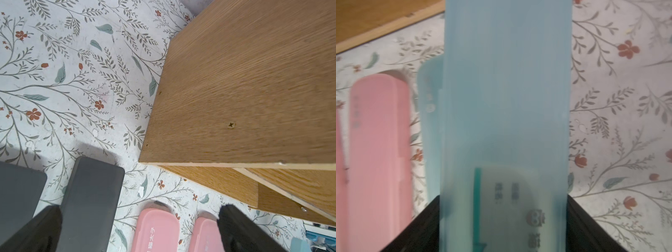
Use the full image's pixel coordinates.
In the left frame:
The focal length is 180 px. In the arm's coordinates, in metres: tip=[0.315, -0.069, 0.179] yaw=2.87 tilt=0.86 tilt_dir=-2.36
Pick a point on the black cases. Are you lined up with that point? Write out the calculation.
Black cases: at (90, 203)
Spot straight below the gripper: (86, 186)
Gap right in the picture ≈ 0.007 m
Gap up in the picture ≈ -0.020 m
Picture right, in the arm's axes = (cos(yaw), sin(yaw)) = (cos(2.87), sin(2.87)) = (-0.963, 0.268)
Picture up, in the arm's axes = (-sin(yaw), cos(yaw)) = (-0.268, -0.963)
Move = gap right × picture right + gap up × picture up = 0.007 × (-0.963, 0.268) + (-0.020) × (-0.268, -0.963) = (-0.001, 0.021) m
Goal = tip + move = (0.315, -0.069) + (-0.001, 0.021) = (0.314, -0.048) m
Length of the move = √((-0.001)² + 0.021²) = 0.021 m
Lined up (within 0.02 m)? 0.021 ≥ 0.02, so no
